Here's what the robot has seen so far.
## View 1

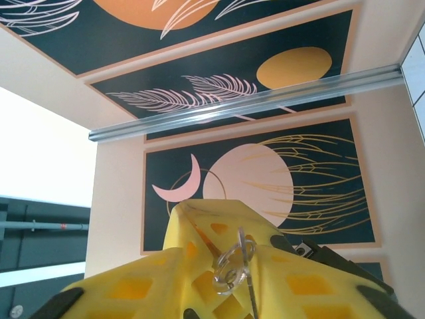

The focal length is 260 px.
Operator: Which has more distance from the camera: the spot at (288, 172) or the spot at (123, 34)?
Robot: The spot at (288, 172)
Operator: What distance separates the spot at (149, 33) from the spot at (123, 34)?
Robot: 5.1 centimetres
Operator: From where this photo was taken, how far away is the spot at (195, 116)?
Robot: 81.3 centimetres
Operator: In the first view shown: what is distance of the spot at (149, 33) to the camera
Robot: 51.1 centimetres
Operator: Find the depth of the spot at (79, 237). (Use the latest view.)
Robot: 215.1 centimetres
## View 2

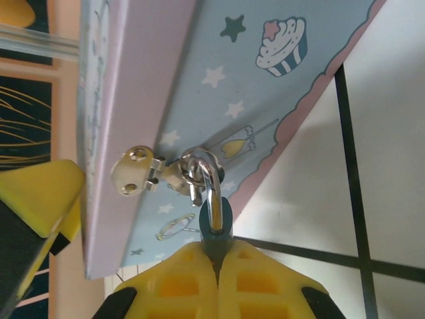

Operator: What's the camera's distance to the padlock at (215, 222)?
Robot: 8.3 centimetres
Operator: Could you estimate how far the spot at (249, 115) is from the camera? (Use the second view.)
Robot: 8.8 centimetres
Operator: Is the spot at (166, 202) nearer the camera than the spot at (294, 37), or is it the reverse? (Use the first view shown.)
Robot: The spot at (294, 37)
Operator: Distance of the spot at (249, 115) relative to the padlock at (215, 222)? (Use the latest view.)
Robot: 3.7 centimetres
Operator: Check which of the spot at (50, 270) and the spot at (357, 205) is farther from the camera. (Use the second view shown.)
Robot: The spot at (50, 270)
